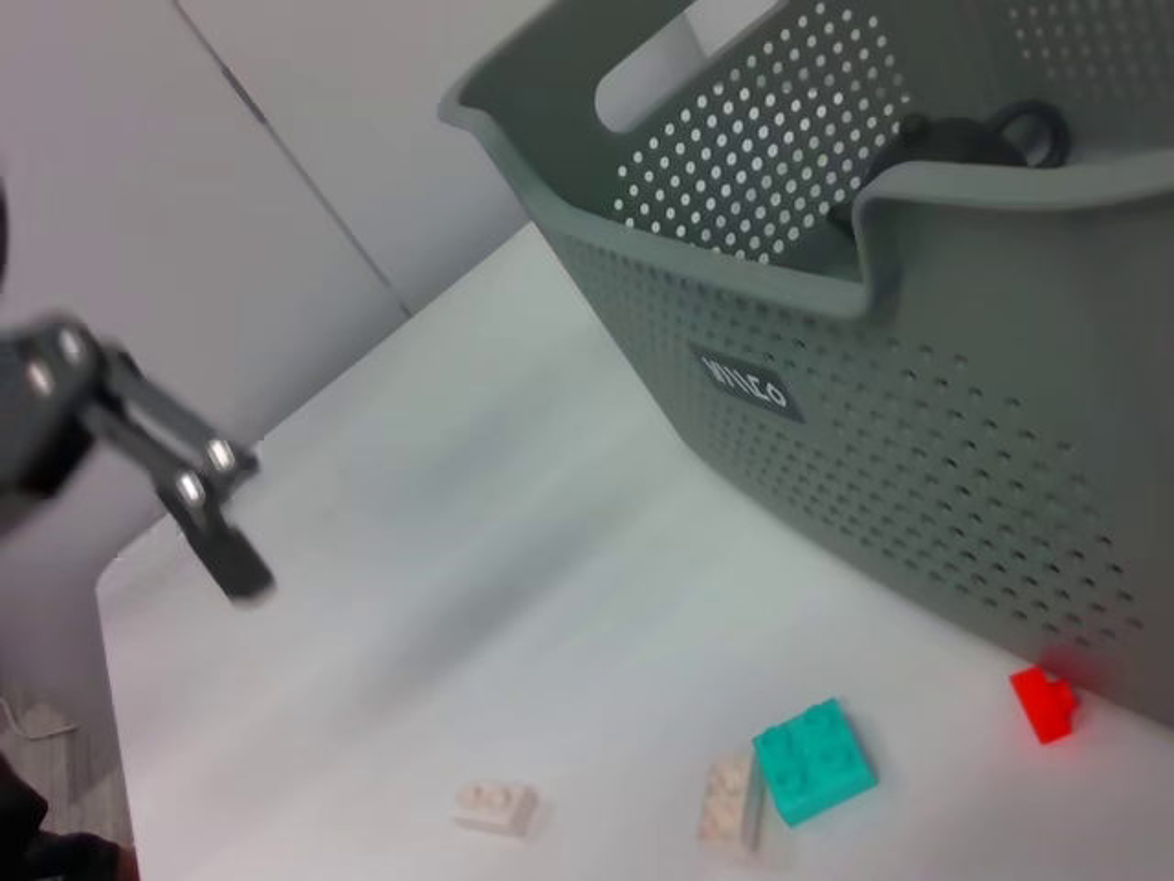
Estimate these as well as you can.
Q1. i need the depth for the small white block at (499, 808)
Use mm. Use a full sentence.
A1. The small white block at (499, 808) lies at roughly 426 millimeters from the camera.

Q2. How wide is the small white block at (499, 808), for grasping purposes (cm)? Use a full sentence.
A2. The span of the small white block at (499, 808) from edge to edge is 2 centimeters.

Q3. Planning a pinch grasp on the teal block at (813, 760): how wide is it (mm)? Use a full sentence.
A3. The teal block at (813, 760) is roughly 32 millimeters across.

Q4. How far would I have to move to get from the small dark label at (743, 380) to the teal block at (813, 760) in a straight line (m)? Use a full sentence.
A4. As the crow flies, the small dark label at (743, 380) to the teal block at (813, 760) is 0.12 meters.

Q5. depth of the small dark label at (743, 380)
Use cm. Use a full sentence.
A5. The small dark label at (743, 380) has a depth from the camera of 36 centimeters.

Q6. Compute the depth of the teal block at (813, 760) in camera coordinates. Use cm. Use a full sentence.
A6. In this image, the depth of the teal block at (813, 760) is roughly 36 centimeters.

